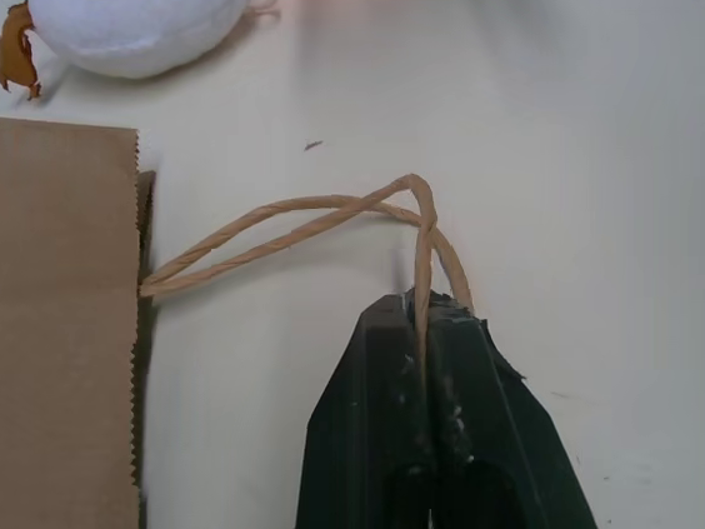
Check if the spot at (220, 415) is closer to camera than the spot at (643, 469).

nope

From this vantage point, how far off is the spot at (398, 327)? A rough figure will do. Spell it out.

seventy-five millimetres

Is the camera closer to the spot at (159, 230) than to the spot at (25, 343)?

nope

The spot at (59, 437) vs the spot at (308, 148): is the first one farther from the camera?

nope

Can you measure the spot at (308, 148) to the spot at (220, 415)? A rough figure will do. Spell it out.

ninety-five millimetres

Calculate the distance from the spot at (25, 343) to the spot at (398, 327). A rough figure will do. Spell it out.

eighty-nine millimetres

